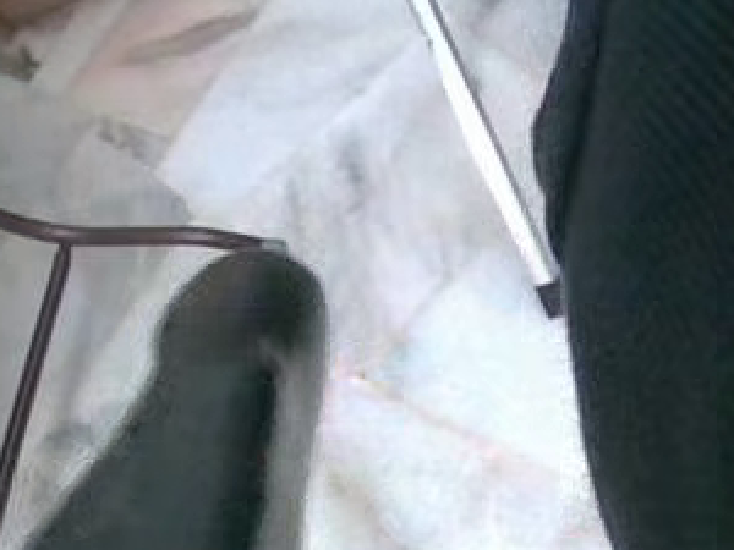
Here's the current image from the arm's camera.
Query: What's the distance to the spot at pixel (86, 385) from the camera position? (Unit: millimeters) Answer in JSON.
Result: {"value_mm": 1112}
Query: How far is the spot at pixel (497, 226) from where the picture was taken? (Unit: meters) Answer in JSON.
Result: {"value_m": 0.914}
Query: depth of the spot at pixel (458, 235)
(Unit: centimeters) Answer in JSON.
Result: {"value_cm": 93.2}
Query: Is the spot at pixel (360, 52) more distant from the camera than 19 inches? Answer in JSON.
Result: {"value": true}
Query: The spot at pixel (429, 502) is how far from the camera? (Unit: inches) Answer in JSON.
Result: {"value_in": 32.8}
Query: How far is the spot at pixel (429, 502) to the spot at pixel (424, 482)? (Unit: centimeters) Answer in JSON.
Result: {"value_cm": 1.8}
